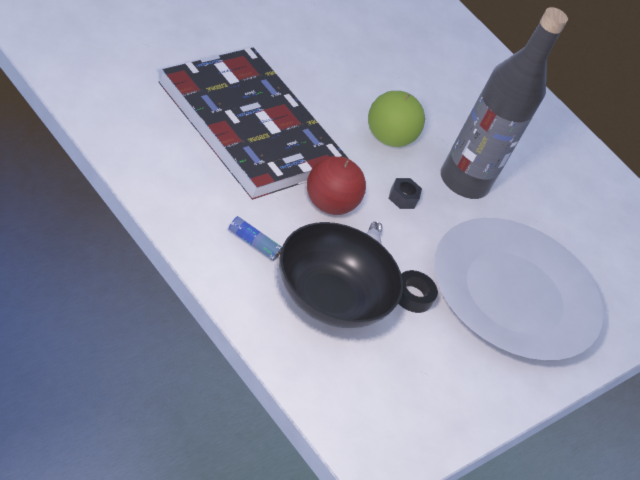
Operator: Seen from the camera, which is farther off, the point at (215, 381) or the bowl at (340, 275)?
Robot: the point at (215, 381)
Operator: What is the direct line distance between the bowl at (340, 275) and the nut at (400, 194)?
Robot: 0.17 m
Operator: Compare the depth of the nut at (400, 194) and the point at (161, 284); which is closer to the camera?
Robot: the nut at (400, 194)
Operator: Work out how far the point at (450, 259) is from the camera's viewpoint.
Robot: 1.75 m
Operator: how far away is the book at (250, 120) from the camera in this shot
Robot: 1.79 m
